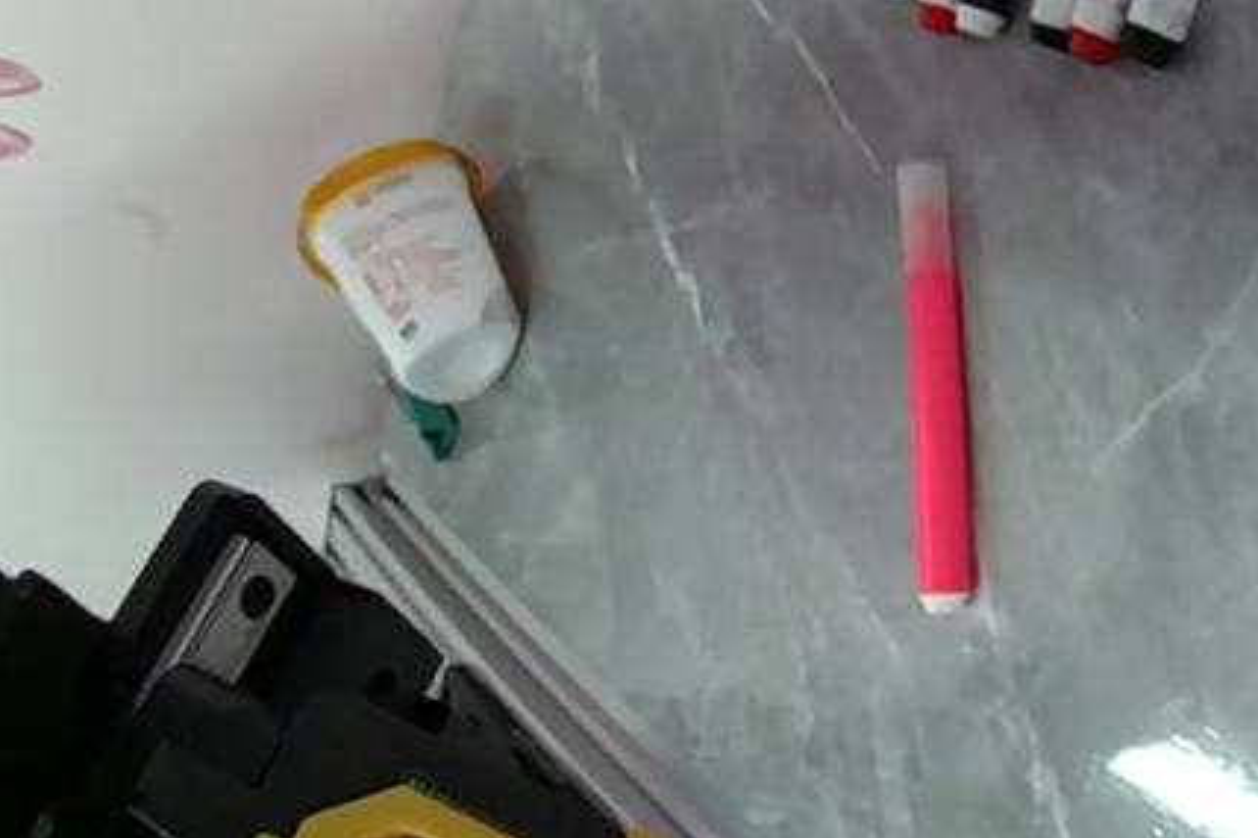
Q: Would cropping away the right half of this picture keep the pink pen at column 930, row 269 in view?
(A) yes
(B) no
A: B
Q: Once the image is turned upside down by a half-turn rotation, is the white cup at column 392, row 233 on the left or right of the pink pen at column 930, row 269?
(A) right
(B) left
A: A
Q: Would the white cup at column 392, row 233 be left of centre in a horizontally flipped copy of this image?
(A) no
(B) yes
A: A
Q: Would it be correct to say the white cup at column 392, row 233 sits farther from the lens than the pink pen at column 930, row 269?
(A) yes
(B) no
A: A
